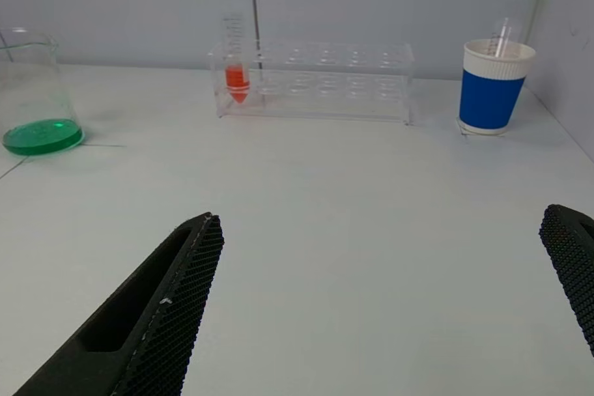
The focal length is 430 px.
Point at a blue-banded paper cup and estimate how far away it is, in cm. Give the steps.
Location: (494, 73)
Edges: (492, 134), (499, 57)
Span in pixels = √((499 - 492)² + (134 - 57)²) = 77 px
Actual span ≈ 8.9 cm
Distance = focal length · actual span / span in pixels = 430 · 8.9 / 77 = 49.7 cm
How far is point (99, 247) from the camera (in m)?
0.32
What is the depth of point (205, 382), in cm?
23.7
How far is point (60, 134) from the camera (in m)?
0.43
